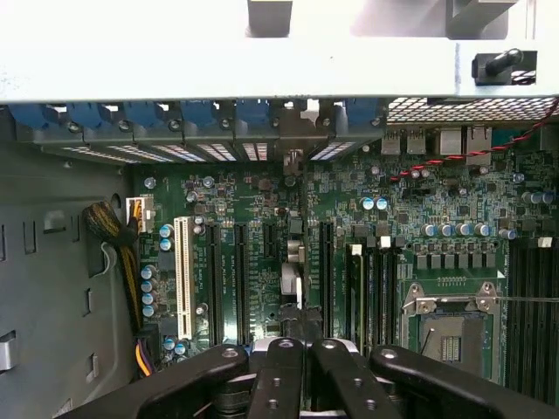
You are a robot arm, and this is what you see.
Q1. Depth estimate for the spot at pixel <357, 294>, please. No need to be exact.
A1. 241mm

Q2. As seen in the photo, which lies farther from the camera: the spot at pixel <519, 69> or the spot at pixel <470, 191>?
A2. the spot at pixel <470, 191>

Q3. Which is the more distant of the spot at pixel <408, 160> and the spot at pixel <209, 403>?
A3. the spot at pixel <408, 160>

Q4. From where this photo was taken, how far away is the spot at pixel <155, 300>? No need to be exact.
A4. 248mm

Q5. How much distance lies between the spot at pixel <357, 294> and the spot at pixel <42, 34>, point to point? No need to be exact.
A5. 301mm

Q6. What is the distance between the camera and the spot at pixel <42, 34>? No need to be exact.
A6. 254mm

